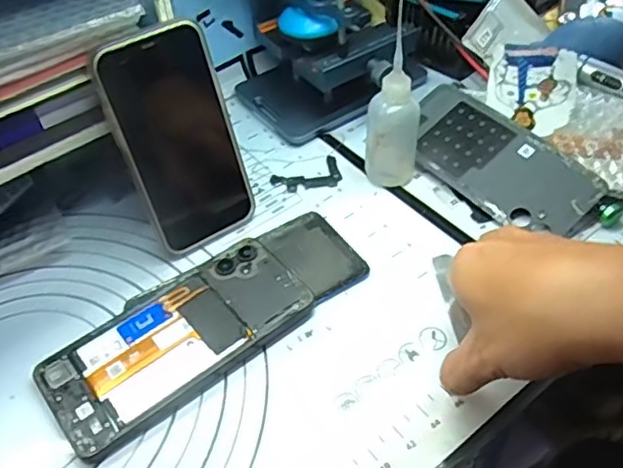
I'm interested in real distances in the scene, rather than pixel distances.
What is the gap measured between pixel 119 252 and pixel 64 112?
0.354 ft

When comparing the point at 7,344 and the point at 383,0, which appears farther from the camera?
the point at 383,0

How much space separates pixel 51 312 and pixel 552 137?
384 millimetres

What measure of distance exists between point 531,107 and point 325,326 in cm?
25.0

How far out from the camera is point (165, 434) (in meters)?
0.346

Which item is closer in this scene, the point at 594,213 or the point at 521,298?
the point at 521,298

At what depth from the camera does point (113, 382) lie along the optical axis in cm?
35.8

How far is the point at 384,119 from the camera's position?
44.3 centimetres

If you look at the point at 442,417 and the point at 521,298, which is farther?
the point at 442,417

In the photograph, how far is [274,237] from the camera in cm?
43.7

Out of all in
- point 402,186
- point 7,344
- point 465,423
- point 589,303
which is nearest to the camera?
point 589,303

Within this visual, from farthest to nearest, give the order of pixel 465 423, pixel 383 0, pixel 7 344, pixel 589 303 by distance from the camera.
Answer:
pixel 383 0, pixel 7 344, pixel 465 423, pixel 589 303

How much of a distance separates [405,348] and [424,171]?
16.1 centimetres

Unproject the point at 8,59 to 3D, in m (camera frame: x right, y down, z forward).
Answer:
(-0.170, -0.098, 0.342)

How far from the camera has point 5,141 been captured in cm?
37.0

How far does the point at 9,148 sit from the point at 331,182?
0.229 metres

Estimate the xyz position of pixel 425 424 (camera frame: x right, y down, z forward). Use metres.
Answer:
(0.065, 0.108, 0.346)

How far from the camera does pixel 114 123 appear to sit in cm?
37.8

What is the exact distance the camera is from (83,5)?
1.191 feet

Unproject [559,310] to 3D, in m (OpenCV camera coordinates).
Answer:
(0.103, 0.032, 0.254)

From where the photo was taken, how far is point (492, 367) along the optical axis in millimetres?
291

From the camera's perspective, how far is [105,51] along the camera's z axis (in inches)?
14.12

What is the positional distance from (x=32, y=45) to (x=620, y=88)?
44.7cm
